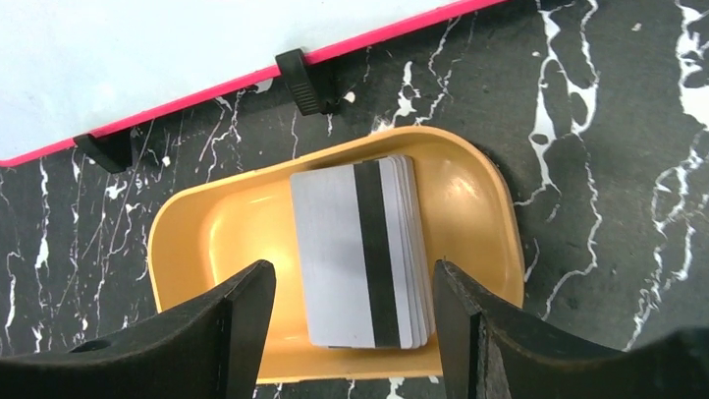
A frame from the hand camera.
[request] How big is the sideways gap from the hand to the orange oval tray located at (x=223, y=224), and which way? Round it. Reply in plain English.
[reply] It's 0.08 meters left.
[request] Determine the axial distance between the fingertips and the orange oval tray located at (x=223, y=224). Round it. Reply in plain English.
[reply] 0.08 meters in the pointing direction.
